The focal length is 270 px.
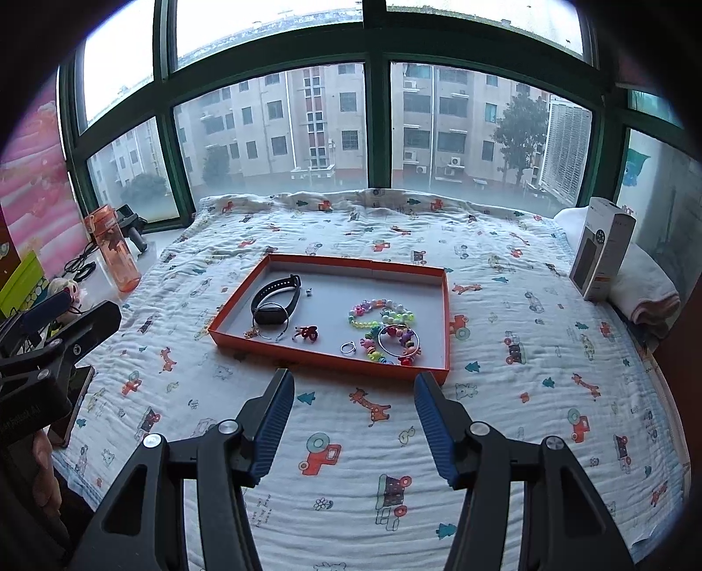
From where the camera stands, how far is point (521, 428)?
0.225 metres

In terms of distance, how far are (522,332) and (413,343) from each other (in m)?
0.168

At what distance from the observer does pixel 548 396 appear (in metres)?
0.247

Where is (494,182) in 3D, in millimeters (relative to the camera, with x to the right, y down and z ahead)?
(370, -316, 583)

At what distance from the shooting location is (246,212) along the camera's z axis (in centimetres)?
66.1

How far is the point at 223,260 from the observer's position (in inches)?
20.27

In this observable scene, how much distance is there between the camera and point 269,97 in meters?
0.510

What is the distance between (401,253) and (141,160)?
3.037 feet

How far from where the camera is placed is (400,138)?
552 millimetres

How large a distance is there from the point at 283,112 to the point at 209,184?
1.055 feet

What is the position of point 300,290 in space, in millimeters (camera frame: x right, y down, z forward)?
(-82, -20, 420)

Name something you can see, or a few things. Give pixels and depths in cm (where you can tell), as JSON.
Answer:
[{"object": "orange water bottle", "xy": [111, 247]}, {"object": "silver ring", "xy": [347, 348]}, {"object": "small red charm", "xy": [307, 332], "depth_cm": 33.8}, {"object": "orange-rimmed tray", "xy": [324, 358], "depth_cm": 28.9}, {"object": "thin silver bangle", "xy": [271, 327]}, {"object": "grey box", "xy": [603, 247]}]

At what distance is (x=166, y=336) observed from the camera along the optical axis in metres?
0.355

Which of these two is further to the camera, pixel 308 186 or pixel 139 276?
pixel 308 186

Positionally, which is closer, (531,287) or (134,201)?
(531,287)

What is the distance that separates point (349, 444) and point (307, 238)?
0.422 m

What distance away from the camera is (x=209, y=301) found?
41.5 centimetres

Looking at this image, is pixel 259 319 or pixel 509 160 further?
pixel 509 160
